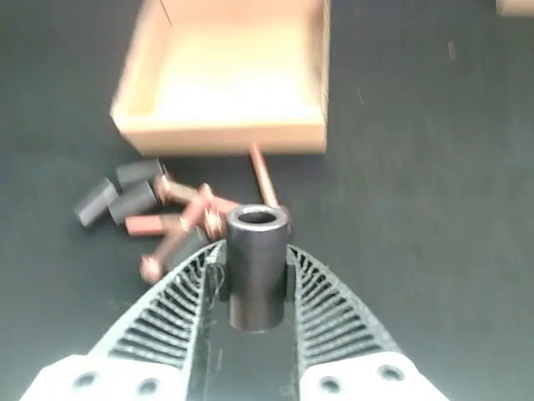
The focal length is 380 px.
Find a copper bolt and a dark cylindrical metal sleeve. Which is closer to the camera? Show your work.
Copper bolt: at (195, 209), depth ≈ 29.0 cm
Dark cylindrical metal sleeve: at (256, 227), depth ≈ 11.1 cm
Comparison: 11.1 < 29.0
Closer to the camera: dark cylindrical metal sleeve
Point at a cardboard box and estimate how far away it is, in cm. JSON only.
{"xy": [221, 77], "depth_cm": 36.4}
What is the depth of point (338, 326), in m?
0.095
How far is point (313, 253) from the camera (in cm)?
27.1
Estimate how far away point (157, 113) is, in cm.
35.1
